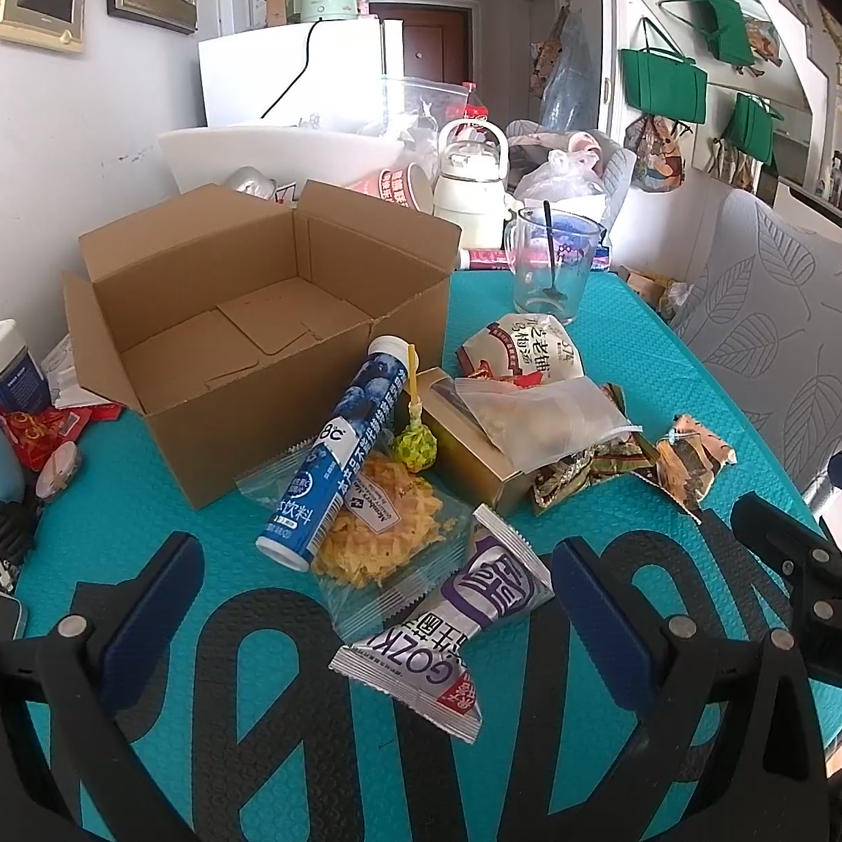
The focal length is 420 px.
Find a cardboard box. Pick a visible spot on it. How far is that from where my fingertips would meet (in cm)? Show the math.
Where the fingertips would meet: at (371, 525), depth ≈ 13.1 cm
Cardboard box: at (471, 464), depth ≈ 22.9 cm
Forward = object depth − fingertip depth = 22.9 − 13.1 = 9.8 cm
Right of the fingertips ≈ 5.6 cm
Down from the fingertips ≈ -0.8 cm
Straight-line distance = √(forward² + right² + down²) = √(9.8² + 5.6² + (-0.8)²) = 11.3 cm
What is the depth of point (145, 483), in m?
0.270
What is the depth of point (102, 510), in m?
0.250
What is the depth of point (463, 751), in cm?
14.6
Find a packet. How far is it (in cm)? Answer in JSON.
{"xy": [410, 661], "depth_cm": 14.0}
